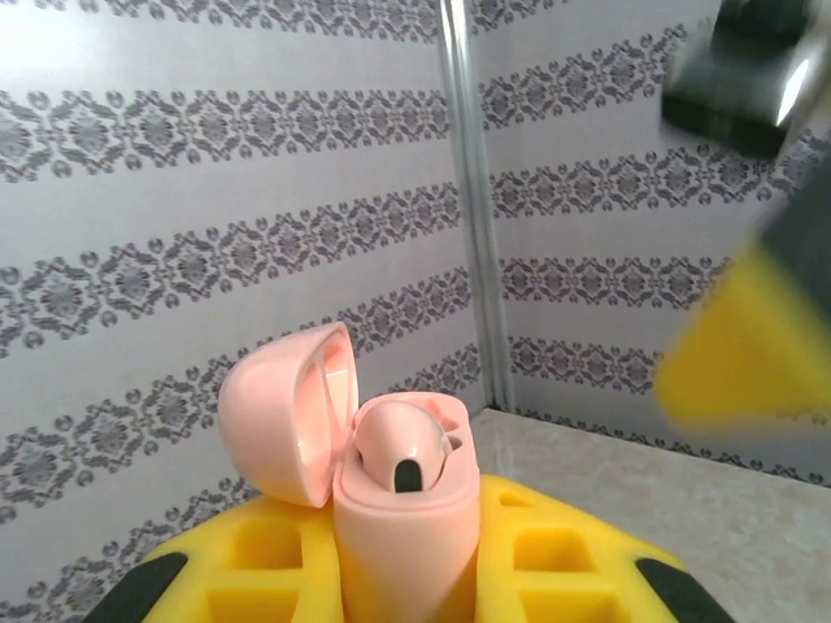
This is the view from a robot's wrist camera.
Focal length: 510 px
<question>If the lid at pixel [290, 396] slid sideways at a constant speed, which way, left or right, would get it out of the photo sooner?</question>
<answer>left</answer>
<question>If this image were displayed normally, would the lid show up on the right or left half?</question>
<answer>left</answer>
